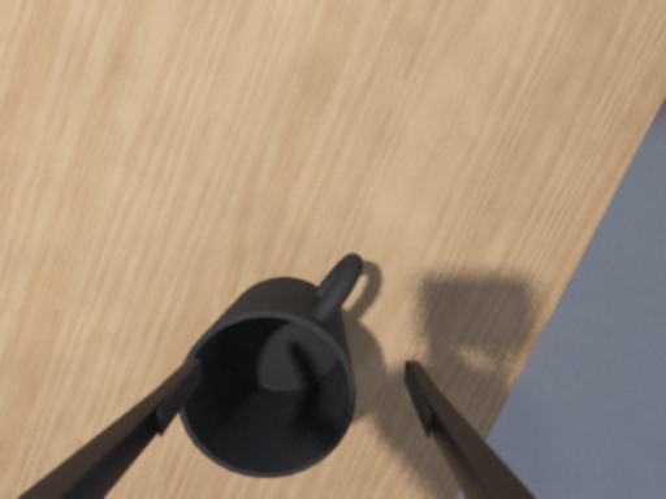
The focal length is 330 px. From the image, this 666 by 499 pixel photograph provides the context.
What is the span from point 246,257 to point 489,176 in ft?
0.577

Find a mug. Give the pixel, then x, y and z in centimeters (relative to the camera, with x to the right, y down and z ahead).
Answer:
(276, 377), at (-4.0, 9.1, 23.3)

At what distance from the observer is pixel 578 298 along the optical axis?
1.039 m

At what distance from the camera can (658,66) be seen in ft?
0.719

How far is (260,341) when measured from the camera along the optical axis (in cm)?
23.0

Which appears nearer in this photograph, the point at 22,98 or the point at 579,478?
the point at 22,98

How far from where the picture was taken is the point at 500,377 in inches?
9.57

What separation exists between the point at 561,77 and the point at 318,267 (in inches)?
8.10

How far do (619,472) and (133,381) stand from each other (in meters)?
1.577

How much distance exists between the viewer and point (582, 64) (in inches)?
8.56

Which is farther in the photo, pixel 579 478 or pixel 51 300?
pixel 579 478

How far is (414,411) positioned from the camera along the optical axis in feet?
0.802

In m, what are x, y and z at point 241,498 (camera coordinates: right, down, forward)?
(-0.069, 0.189, 0.249)

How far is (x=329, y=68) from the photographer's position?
213 mm

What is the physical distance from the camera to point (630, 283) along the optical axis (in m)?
1.038

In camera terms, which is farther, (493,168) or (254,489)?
(254,489)

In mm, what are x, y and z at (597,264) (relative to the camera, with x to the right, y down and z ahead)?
(828, 47, 1027)

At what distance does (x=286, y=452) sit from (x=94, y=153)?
0.219 metres
